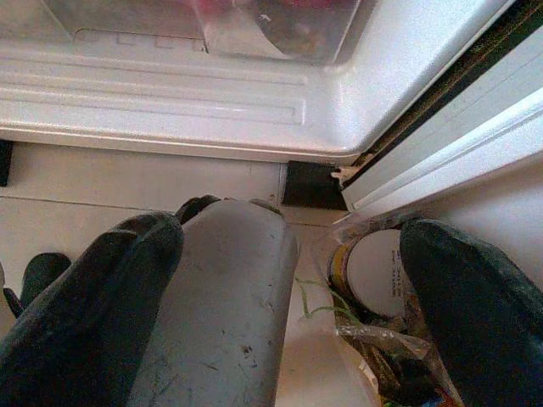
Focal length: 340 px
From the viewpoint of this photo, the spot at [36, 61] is 40.8 centimeters away.
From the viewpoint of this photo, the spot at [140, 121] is 44.3 centimeters away.
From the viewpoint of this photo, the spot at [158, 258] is 8.3 centimeters away.
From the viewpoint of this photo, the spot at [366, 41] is 36.5 centimeters away.
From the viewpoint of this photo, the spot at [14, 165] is 54.1 centimeters away.
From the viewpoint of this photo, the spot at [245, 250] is 13.9 centimeters away.
